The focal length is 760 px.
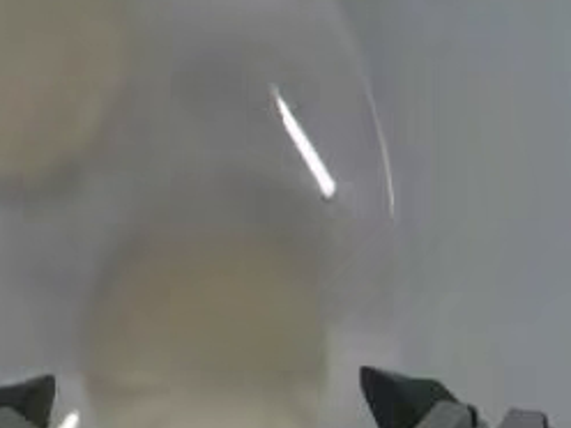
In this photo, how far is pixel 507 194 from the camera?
1.046 feet

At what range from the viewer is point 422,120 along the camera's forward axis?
11.57 inches

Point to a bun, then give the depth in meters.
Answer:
(208,330), 0.249 meters

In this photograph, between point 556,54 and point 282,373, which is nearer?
point 282,373

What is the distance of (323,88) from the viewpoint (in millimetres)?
246

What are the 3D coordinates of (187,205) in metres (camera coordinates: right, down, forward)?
(-0.032, -0.003, 0.241)

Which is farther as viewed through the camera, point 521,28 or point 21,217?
point 521,28

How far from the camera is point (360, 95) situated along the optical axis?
0.25 meters

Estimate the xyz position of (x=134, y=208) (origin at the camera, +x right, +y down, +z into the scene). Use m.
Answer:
(-0.047, -0.002, 0.233)

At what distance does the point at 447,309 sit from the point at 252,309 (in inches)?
3.56

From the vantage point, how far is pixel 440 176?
0.986ft

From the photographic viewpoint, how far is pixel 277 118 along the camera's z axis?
246 millimetres

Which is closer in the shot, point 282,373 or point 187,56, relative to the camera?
point 187,56

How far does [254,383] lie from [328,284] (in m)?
0.04

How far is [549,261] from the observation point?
0.33 metres

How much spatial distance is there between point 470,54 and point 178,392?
0.556 feet

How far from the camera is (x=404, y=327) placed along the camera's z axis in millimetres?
295

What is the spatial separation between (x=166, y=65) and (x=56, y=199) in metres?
0.05
